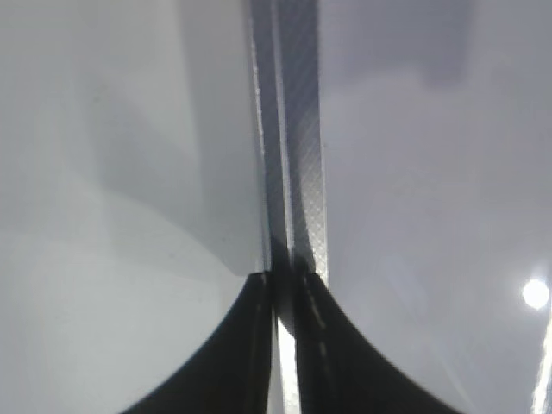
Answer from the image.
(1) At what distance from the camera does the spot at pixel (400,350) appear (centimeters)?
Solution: Looking through the camera, the spot at pixel (400,350) is about 17.1 cm away.
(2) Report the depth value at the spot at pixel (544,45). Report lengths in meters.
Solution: The spot at pixel (544,45) appears at a camera distance of 0.140 m.
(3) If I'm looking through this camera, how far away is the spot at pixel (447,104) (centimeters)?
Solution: In camera coordinates, the spot at pixel (447,104) has a depth of 14.3 cm.
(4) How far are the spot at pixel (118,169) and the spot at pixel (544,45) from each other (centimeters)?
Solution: The Euclidean distance from the spot at pixel (118,169) to the spot at pixel (544,45) measures 14.3 cm.
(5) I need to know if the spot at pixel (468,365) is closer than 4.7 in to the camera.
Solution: No
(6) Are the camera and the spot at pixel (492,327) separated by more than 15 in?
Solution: No
